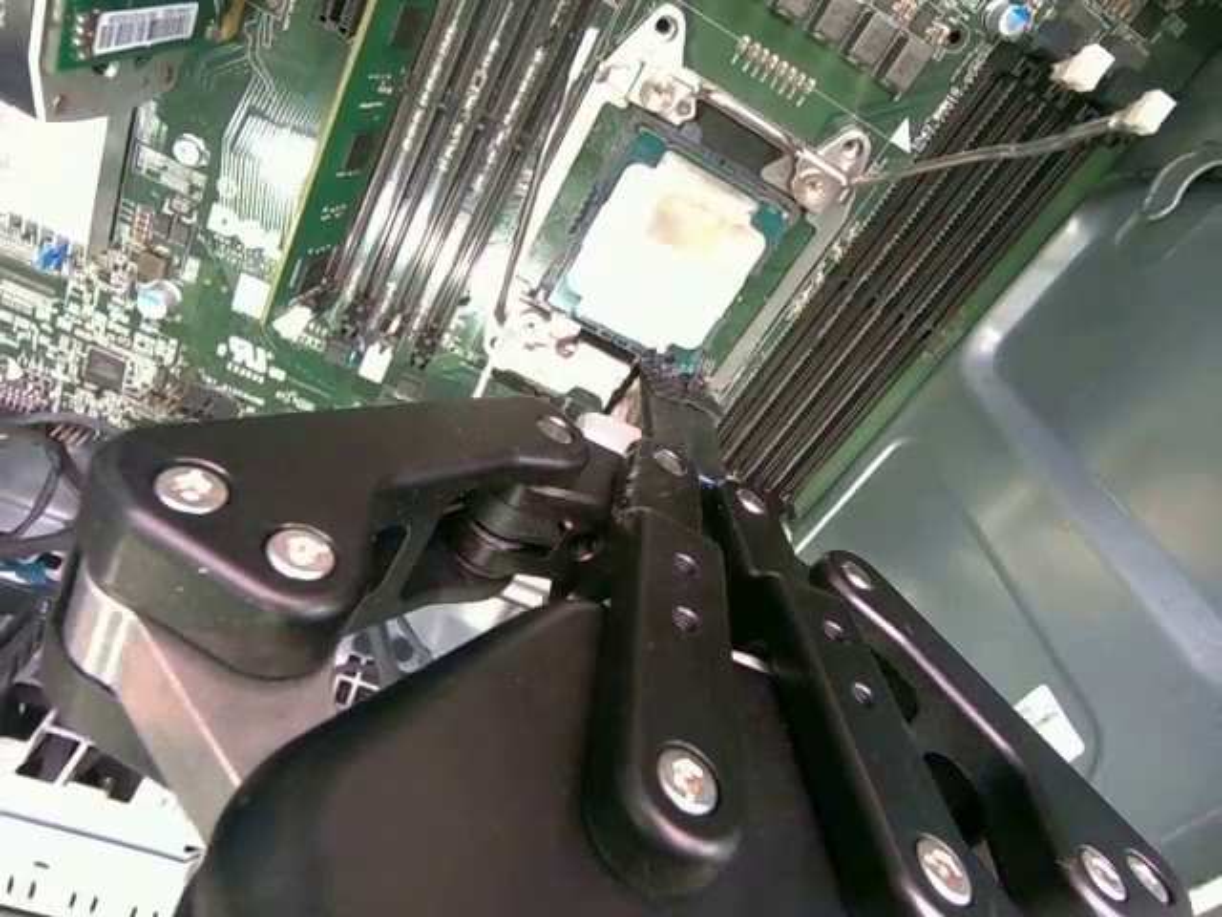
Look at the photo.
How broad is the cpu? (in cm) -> About 4.3 cm.
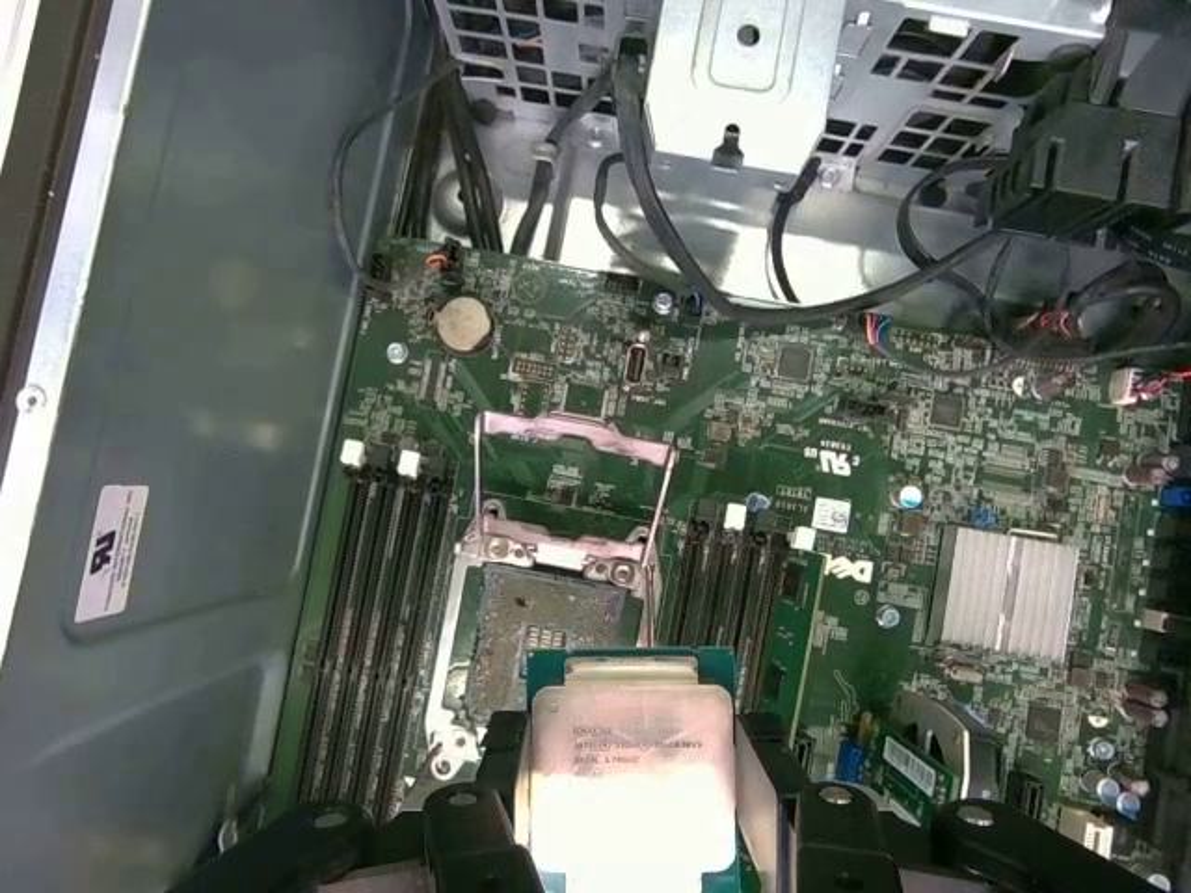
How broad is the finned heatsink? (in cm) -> About 4.7 cm.
